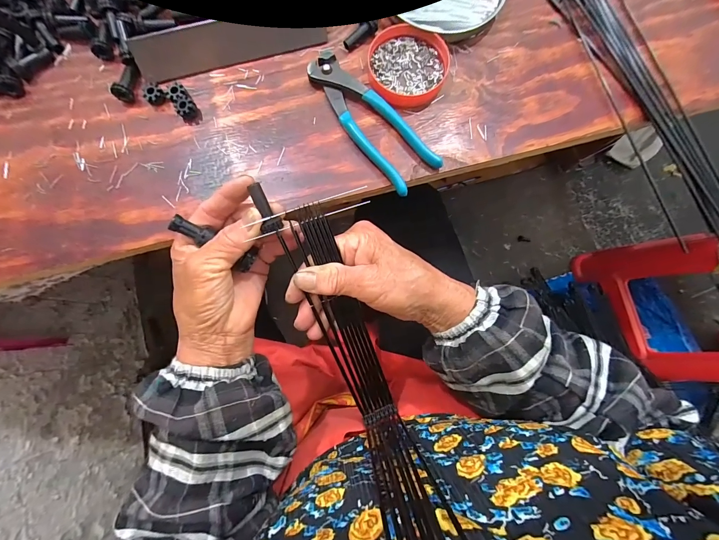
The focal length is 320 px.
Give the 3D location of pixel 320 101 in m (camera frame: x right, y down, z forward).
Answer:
(-0.039, -0.171, 0.323)

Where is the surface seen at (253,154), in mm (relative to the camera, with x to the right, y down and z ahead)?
(-105, -114, 314)

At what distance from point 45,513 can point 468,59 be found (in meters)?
1.040

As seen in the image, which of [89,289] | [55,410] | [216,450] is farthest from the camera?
[89,289]

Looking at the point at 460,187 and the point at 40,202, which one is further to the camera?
the point at 460,187

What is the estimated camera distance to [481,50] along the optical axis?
13.34 inches

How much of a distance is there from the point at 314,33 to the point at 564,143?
282mm

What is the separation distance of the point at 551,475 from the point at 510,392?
0.247 ft

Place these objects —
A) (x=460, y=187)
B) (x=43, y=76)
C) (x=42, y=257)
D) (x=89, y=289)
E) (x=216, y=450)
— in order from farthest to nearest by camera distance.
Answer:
1. (x=460, y=187)
2. (x=89, y=289)
3. (x=43, y=76)
4. (x=42, y=257)
5. (x=216, y=450)

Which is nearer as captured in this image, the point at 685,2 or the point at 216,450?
the point at 216,450

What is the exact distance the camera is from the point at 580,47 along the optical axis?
1.114ft

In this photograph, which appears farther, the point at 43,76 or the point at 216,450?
the point at 43,76

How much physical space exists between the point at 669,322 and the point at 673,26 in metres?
1.057

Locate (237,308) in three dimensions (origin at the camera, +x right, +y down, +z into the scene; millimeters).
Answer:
(-99, 31, 259)

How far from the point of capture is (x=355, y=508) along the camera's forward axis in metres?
0.188

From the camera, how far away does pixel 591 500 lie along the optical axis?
16.5 cm

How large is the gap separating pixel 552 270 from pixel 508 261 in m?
0.151

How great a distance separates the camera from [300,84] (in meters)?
0.327

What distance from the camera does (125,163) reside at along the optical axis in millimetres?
311

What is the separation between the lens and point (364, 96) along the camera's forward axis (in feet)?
1.031

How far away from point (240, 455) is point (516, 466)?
0.688 feet

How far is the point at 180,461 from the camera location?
233 millimetres

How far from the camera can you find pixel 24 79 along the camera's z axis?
0.322 m
